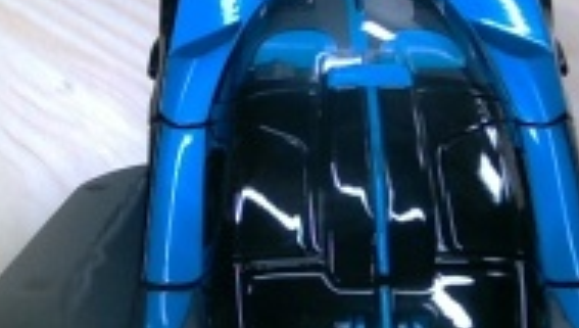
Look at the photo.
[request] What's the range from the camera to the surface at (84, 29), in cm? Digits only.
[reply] 18.3
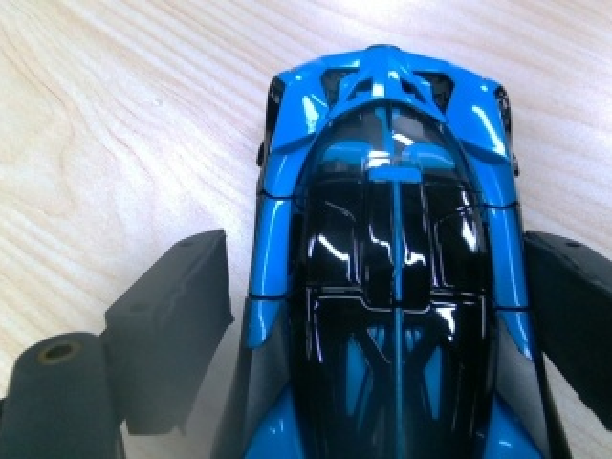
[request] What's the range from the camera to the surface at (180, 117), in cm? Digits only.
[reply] 14.4
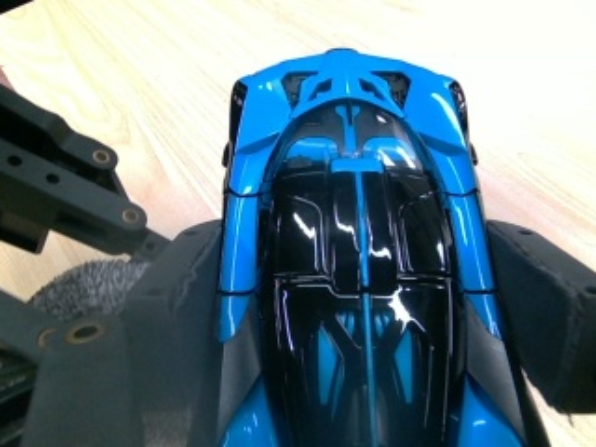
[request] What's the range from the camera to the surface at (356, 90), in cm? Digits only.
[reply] 9.3
